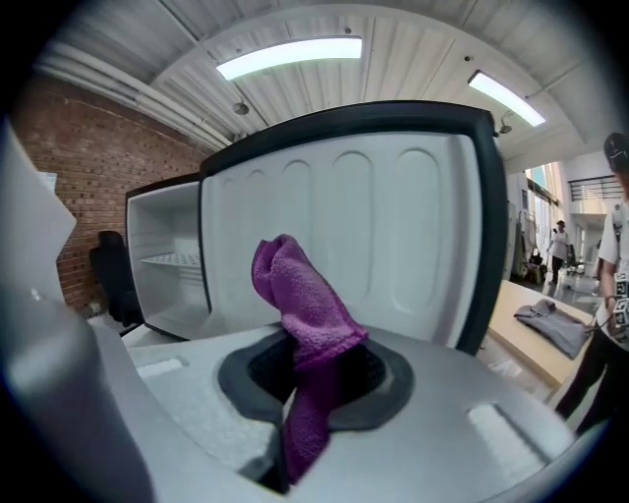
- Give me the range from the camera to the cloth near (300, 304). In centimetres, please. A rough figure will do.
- 7 centimetres
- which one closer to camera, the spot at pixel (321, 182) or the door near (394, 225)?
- the door near (394, 225)
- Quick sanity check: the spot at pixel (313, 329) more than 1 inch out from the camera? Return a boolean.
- true
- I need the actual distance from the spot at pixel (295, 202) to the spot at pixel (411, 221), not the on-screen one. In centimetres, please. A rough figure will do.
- 10 centimetres
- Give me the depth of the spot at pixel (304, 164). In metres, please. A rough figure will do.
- 0.13 metres
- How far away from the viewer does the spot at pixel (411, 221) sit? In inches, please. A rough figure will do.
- 4 inches
